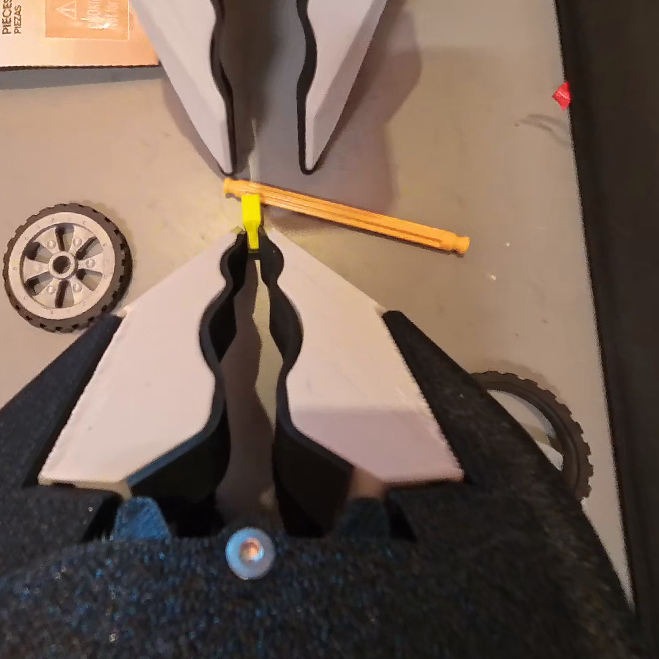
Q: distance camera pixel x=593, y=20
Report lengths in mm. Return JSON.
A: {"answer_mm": 154}
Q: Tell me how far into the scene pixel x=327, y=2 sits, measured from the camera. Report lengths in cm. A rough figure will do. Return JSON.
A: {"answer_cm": 10}
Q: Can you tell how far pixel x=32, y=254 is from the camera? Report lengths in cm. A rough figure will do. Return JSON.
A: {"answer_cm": 14}
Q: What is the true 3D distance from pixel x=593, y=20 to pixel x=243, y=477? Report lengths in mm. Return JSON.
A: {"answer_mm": 196}
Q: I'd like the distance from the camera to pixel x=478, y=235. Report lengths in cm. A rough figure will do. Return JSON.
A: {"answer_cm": 16}
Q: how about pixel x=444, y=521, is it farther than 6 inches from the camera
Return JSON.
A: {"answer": false}
